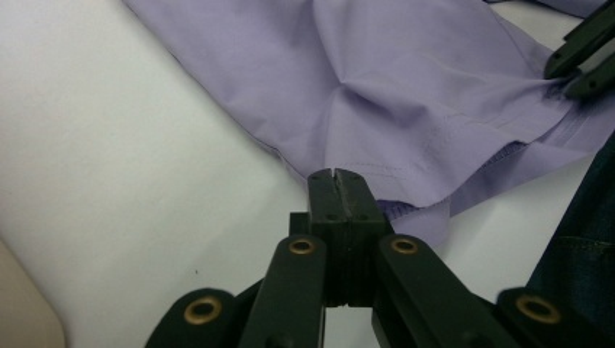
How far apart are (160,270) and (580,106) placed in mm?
231

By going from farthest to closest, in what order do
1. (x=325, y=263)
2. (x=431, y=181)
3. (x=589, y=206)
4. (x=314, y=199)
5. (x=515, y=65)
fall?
(x=589, y=206) → (x=515, y=65) → (x=431, y=181) → (x=314, y=199) → (x=325, y=263)

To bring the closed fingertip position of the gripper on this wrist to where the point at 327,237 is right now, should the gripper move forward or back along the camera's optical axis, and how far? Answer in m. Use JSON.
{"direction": "back", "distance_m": 0.035}

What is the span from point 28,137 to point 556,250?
1.175 ft

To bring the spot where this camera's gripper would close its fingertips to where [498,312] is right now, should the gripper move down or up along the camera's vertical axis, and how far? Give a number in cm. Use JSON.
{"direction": "down", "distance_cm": 1.7}

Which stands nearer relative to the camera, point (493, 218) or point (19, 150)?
point (493, 218)

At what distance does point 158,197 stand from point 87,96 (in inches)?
3.52

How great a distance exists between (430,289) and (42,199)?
0.19 m

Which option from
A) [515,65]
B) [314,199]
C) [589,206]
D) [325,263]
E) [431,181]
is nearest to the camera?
[325,263]

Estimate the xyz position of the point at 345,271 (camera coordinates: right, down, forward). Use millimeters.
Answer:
(10, 25, 80)

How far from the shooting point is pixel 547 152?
0.469 ft

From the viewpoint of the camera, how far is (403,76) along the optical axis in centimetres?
17.3

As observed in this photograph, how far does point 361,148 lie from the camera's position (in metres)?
0.15

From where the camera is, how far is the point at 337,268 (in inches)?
3.15

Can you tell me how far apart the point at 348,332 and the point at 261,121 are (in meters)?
0.11

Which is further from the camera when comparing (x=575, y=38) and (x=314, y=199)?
(x=575, y=38)

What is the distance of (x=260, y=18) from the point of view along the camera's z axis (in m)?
0.21

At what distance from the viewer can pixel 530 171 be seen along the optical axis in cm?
14.9

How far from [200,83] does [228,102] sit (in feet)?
0.08

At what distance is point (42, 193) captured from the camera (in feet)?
0.54

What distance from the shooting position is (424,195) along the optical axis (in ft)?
0.44

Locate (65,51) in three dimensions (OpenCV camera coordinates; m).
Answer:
(-0.162, -0.083, 0.209)

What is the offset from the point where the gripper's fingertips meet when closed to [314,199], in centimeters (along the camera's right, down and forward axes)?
(-0.8, -0.1, -2.5)

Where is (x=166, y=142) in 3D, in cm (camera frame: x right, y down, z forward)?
(-7.9, -1.8, 17.6)

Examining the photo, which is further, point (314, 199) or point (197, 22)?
point (197, 22)

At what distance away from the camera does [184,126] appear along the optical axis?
18.0cm

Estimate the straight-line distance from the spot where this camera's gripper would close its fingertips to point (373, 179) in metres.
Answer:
0.03
